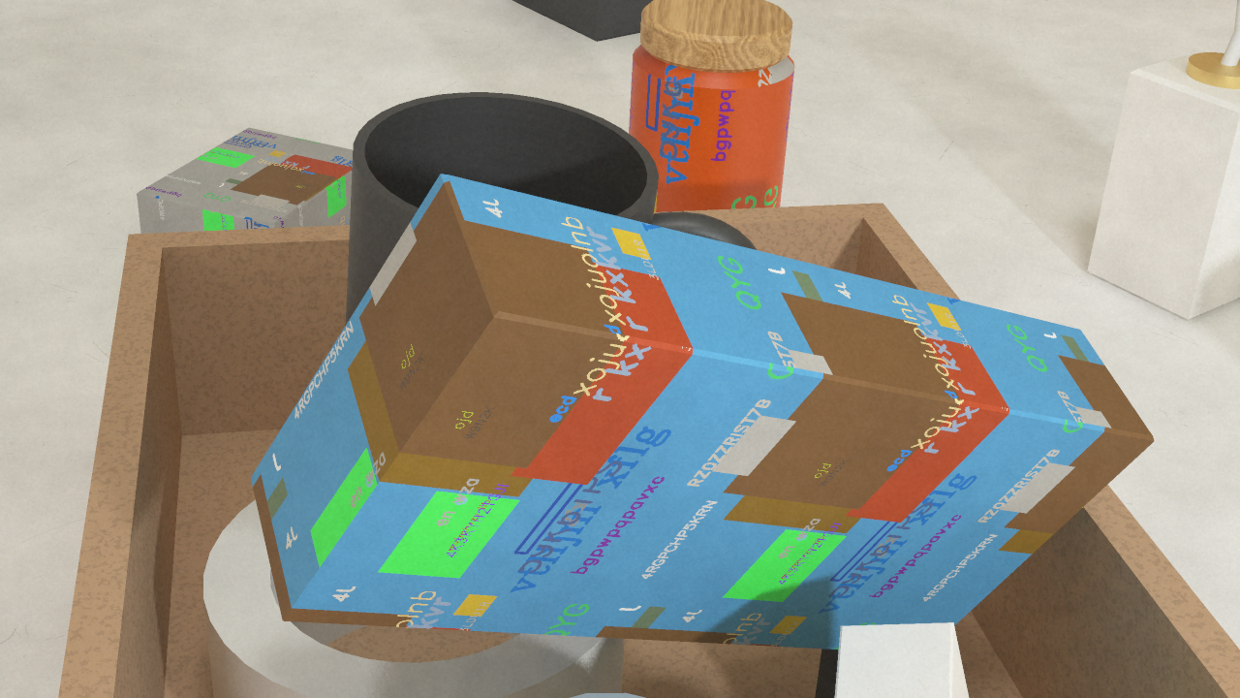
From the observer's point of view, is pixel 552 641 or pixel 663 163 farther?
pixel 663 163

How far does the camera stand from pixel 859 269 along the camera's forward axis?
56.8cm

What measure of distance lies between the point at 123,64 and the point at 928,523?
2.091ft

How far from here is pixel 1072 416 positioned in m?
0.355

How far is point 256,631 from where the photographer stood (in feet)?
1.285

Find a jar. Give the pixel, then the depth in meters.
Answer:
(713, 101), 0.631 meters

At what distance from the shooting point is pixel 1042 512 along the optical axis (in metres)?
0.379

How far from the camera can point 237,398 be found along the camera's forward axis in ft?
1.799

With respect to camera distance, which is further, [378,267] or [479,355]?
[378,267]

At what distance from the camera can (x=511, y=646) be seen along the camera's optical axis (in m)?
0.391

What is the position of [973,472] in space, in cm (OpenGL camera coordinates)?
(7.8, -2.7, -35.4)

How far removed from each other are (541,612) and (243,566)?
10.9 centimetres

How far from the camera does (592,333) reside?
10.88 inches

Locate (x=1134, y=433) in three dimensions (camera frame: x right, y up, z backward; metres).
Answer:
(0.118, -0.019, -0.366)

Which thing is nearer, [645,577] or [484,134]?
[645,577]

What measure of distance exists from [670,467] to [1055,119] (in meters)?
0.609

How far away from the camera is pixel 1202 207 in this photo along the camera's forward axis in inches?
25.32

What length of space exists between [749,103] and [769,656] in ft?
0.826
